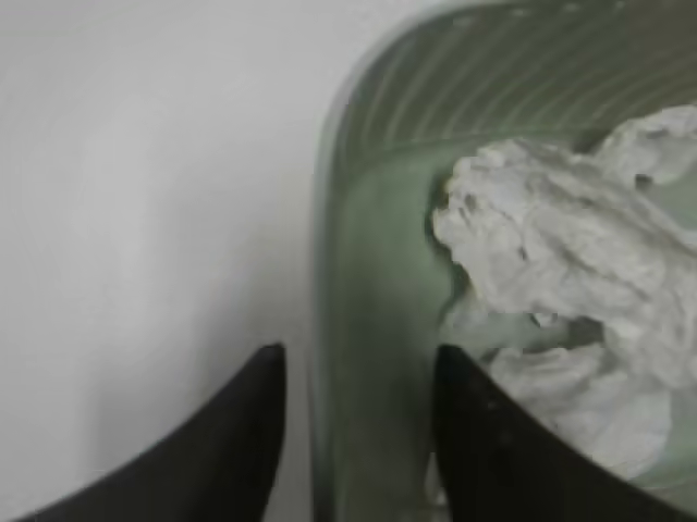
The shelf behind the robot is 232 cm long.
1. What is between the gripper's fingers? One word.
Rim
2. Point x=145, y=291 — depth, in centimeters?
Seen from the camera, point x=145, y=291 lies at a depth of 15.6 centimeters.
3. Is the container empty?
No, it isn't empty.
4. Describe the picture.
Two dark gripper fingers straddle the rim of a green container holding crumpled white material, on a pale surface.
5. How far away does the paper at x=555, y=250 sit from the point where this was shot, in centimeters?
Measured from the camera, the paper at x=555, y=250 is 15.2 centimeters away.
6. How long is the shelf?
232 cm
